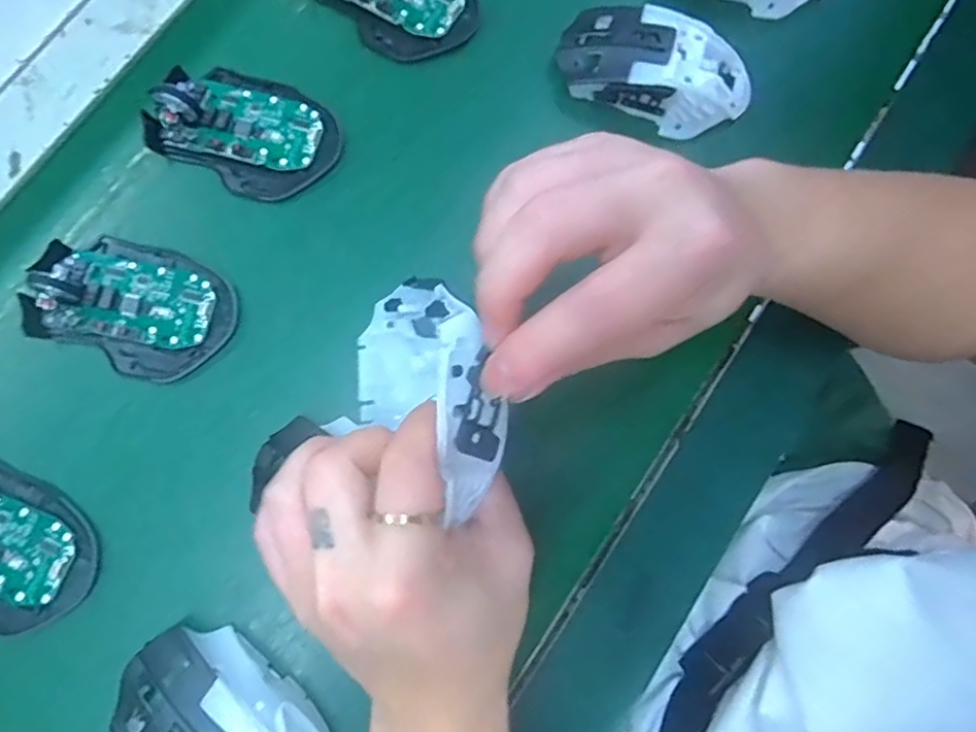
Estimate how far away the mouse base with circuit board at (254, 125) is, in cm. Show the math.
Endpoints: (156, 84), (327, 174)
True size ≈ 11.6 cm
Apparent size = sqrt((327 - 156)^2 + (174 - 84)^2) = 193 px
Focal length ≈ 630 px
Depth = focal length * true size / apparent size = 630 * 11.6 / 193 = 37.9 cm
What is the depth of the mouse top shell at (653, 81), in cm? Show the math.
Endpoints: (568, 27), (747, 108)
True size ≈ 11.8 cm
Apparent size = sqrt((747 - 568)^2 + (108 - 27)^2) = 196 px
Depth = focal length * true size / apparent size = 630 * 11.8 / 196 = 37.9 cm
